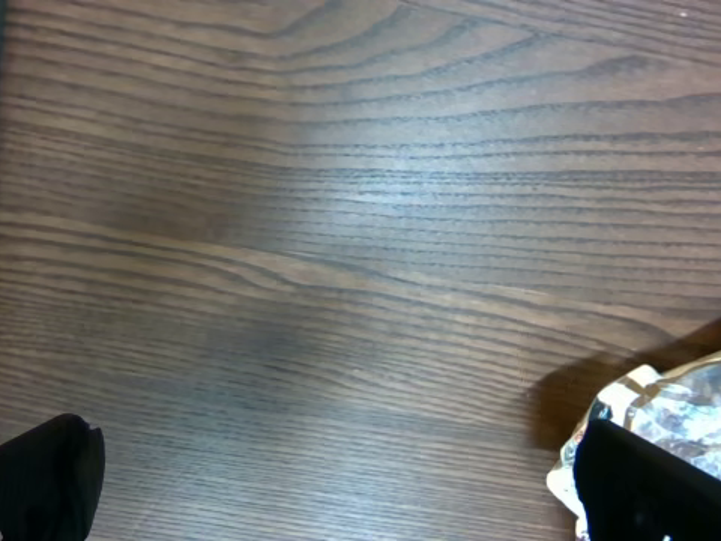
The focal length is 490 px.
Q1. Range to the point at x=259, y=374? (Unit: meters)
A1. 0.240 m.

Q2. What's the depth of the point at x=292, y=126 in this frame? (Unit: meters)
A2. 0.224 m.

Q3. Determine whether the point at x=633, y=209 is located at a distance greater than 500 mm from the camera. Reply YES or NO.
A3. NO.

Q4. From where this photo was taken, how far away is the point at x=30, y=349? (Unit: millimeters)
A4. 224 mm.

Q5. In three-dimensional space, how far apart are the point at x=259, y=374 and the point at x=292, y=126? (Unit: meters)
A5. 0.121 m.

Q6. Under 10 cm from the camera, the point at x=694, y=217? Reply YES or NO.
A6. NO.

